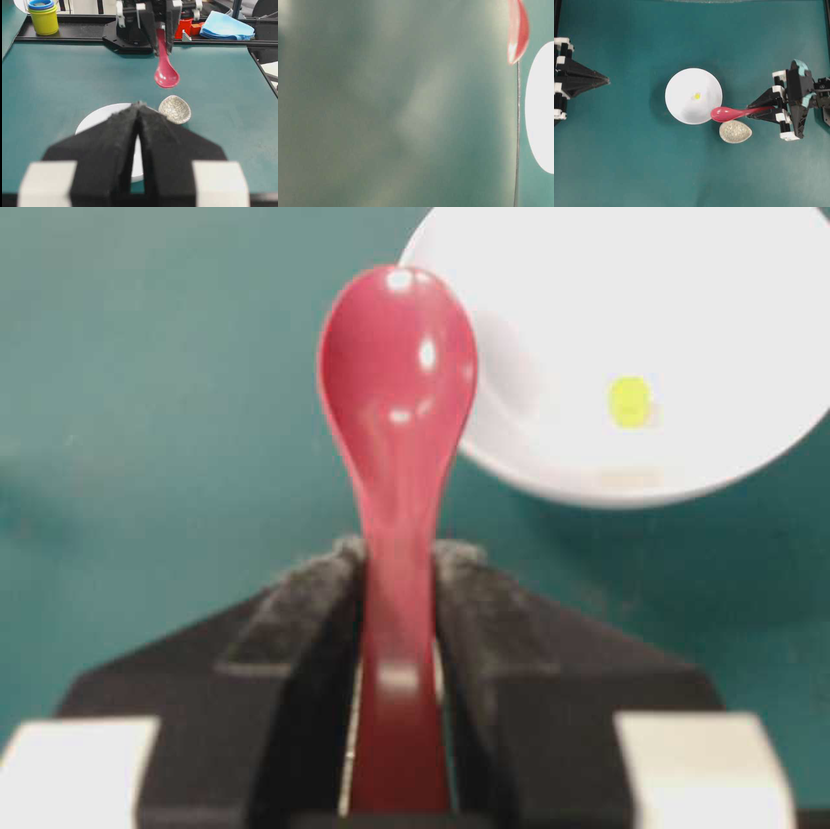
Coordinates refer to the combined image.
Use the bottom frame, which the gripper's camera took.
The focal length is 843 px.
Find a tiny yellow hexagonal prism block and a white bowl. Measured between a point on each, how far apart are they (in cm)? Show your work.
Tiny yellow hexagonal prism block: pixel (629, 401), depth ≈ 31.1 cm
White bowl: pixel (727, 285), depth ≈ 32.7 cm
Difference across the image ≈ 6.4 cm
Depth difference = 32.7 - 31.1 = 1.6 cm
Distance = sqrt(difference across the image^2 + depth difference^2) = sqrt(6.4^2 + 1.6^2) = 6.6 cm
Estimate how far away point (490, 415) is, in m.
0.31
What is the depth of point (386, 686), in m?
0.15
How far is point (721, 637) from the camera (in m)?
0.29
